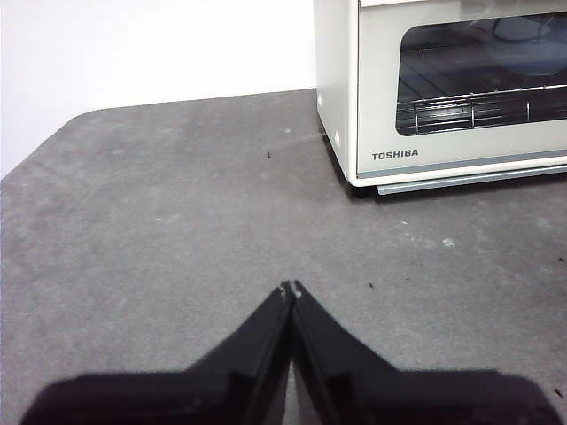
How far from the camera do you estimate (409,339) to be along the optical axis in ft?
0.840

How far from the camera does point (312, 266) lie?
0.322m

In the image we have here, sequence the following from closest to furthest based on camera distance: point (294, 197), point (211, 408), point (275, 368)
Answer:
point (211, 408) < point (275, 368) < point (294, 197)

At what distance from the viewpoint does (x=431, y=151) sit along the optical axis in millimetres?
362

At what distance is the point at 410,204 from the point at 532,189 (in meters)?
0.120

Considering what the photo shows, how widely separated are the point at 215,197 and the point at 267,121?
22.2cm

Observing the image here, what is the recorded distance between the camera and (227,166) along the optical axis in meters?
0.492

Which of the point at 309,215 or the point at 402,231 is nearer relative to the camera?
the point at 402,231

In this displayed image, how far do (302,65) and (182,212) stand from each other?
0.429 m

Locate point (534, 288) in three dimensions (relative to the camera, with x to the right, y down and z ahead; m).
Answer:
(0.171, 0.053, 0.283)

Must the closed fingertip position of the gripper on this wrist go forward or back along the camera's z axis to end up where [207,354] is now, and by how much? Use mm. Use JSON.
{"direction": "back", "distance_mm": 38}

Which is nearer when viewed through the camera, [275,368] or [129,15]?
[275,368]

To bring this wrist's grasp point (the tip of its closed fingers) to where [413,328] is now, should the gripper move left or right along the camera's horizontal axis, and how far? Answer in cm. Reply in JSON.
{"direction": "right", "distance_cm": 7.9}

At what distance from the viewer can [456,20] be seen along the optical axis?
0.302m

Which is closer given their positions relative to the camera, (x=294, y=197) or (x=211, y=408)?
(x=211, y=408)

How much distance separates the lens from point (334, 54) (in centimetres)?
37.2

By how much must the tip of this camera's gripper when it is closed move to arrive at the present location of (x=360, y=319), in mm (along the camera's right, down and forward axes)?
(47, 43, 151)

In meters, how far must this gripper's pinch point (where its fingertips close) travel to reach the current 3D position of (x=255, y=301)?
0.179

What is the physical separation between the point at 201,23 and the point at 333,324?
0.684 metres

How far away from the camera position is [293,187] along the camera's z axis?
1.426 feet

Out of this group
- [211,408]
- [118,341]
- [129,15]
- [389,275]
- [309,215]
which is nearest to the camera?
[211,408]

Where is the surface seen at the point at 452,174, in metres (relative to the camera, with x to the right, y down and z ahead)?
(0.149, -0.035, 0.372)

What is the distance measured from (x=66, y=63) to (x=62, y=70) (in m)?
0.015

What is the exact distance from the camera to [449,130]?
0.353m

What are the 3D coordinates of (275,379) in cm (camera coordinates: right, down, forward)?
(-0.3, 3.9, 9.5)

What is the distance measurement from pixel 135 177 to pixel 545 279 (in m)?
0.428

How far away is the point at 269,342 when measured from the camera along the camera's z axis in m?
0.089
